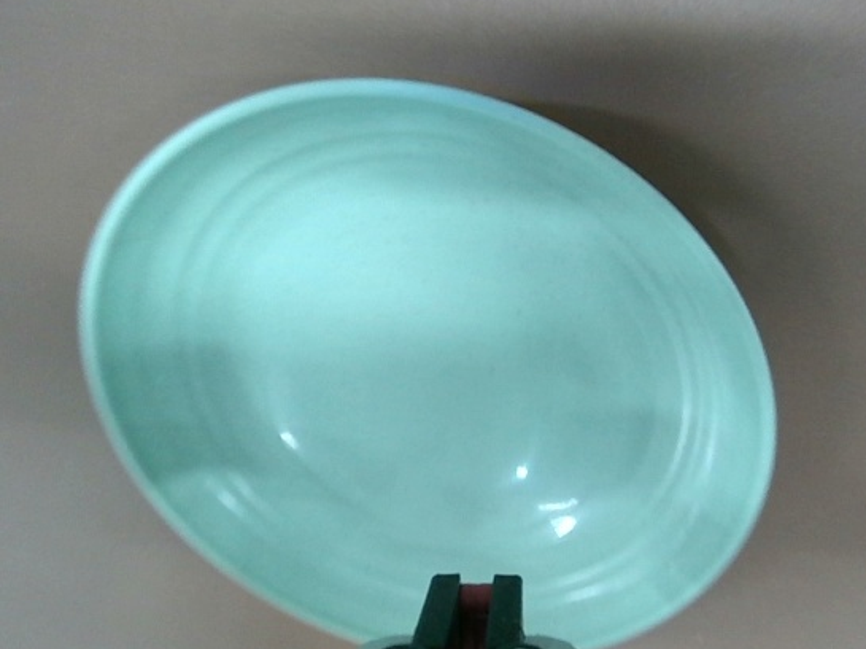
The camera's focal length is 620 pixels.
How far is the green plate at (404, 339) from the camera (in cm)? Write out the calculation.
True size ~ 18.7 cm
Edges: (84, 345), (769, 378)
Size in the image = sqrt((769 - 84)**2 + (378 - 345)**2) = 686 px
Distance = focal length * true size / size in the image = 620 * 18.7 / 686 = 16.9 cm
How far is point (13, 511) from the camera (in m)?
0.263
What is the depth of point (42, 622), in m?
0.307
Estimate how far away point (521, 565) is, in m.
0.226
